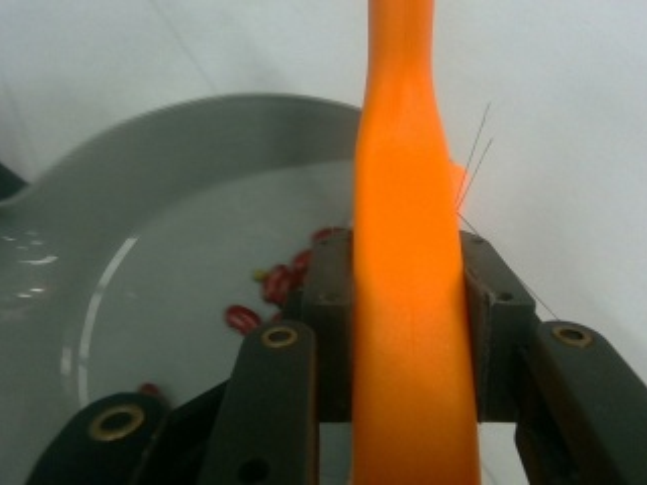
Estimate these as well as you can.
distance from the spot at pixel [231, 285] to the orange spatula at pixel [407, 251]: 104 millimeters
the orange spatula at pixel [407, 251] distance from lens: 88 millimeters
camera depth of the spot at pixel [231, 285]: 177 millimeters
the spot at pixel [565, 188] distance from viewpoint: 170 millimeters
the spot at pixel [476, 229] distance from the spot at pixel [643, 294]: 63 millimeters
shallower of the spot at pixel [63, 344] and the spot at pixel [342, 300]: The spot at pixel [342, 300]
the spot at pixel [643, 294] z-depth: 147 millimeters
